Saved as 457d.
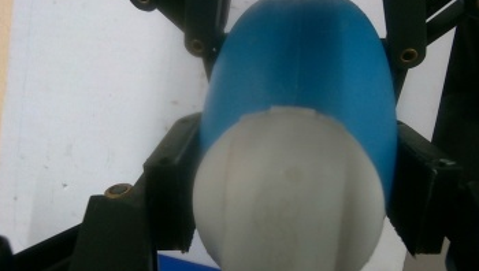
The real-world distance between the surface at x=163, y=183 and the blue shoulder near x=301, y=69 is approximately 4.2 centimeters.
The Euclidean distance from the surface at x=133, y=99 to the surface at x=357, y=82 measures 32.6 centimeters.
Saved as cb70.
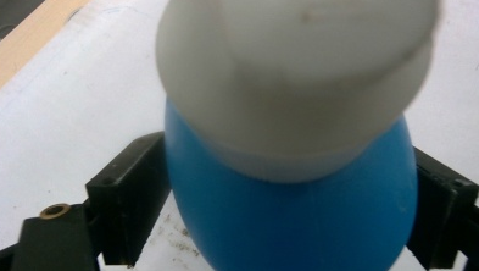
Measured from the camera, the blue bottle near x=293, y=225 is 6.2 centimeters away.
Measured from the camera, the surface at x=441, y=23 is 25.5 centimeters away.
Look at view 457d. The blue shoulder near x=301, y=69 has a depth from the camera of 6.6 centimeters.
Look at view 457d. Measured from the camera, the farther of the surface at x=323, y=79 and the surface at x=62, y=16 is the surface at x=62, y=16.
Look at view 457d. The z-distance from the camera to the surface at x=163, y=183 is 7.2 centimeters.
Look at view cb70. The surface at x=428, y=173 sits 7.5 centimeters from the camera.
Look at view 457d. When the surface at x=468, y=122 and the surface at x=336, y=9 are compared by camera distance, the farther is the surface at x=468, y=122.
